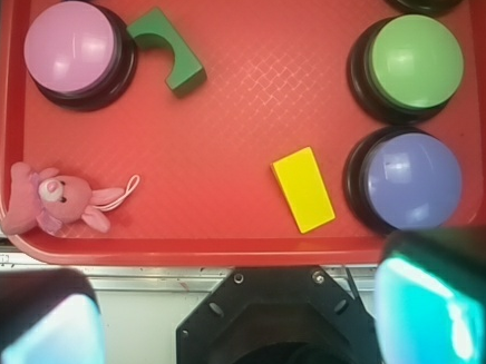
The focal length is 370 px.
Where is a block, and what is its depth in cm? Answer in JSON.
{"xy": [175, 48], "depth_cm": 27.0}
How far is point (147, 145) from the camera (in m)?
0.29
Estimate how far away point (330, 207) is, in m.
0.28
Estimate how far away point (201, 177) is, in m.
0.29
